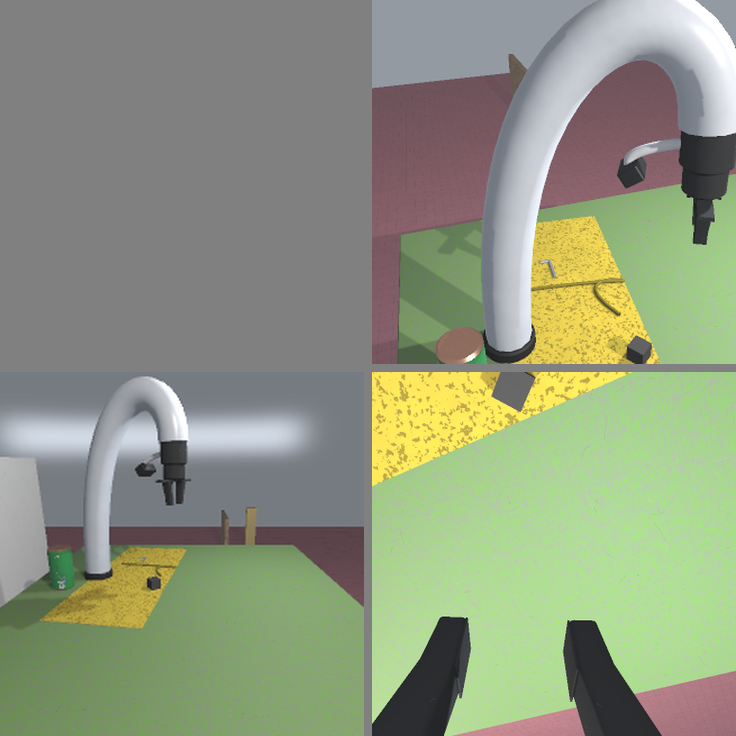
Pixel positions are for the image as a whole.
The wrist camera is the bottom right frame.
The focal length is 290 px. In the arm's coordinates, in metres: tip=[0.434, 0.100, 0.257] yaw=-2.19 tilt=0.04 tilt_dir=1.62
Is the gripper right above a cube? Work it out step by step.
Cube: pixel (513, 388)
Where the gripper would land: (528, 457)
Error right in the image ≈ -0.015 m
Error up in the image ≈ 0.067 m
Image right, in the arm's axes = (cos(yaw), sin(yaw)) = (cos(-2.19), sin(-2.19)) = (-0.580, -0.814)
Image up, in the arm's axes = (-sin(yaw), cos(yaw)) = (0.814, -0.580)
Move = error right × image right + error up × image up = -0.015 × (-0.580, -0.814) + 0.067 × (0.814, -0.580) = (0.063, -0.027) m
Target = tip + move = (0.434, 0.100) + (0.063, -0.027) = (0.497, 0.073) m
Distance to move = √(0.063² + (-0.027)²) = 0.069 m
Lined up (within 0.02 m)? 0.069 ≥ 0.02, so no
